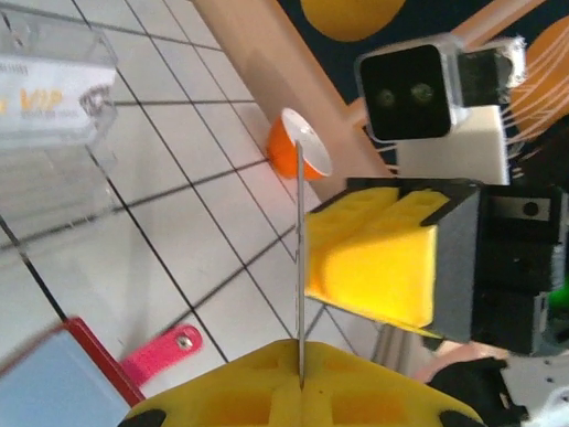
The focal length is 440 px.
Q1. How far away from the viewer does the pale credit card at x=35, y=104 sit? A rough figure will do.
A1. 24 centimeters

Q2. Which sits closer to the camera, the spot at x=8, y=216 or the spot at x=378, y=14, in this frame?
A2. The spot at x=8, y=216

Q3. Which would the camera see as farther away: the spot at x=562, y=59 or the spot at x=272, y=348?
A3. The spot at x=562, y=59

Q4. How far back is the spot at x=15, y=278 relative to the spot at x=378, y=252, as seen by the camera? A rough figure will do.
A4. 12 centimeters

Q5. If I'm looking through this camera, how far away is the spot at x=473, y=43? A rough figure will do.
A5. 63 centimeters

Q6. If you measured straight from the spot at x=378, y=14 to the spot at x=378, y=252 with a ruler, what would you get? A rough figure will do.
A6. 63 centimeters

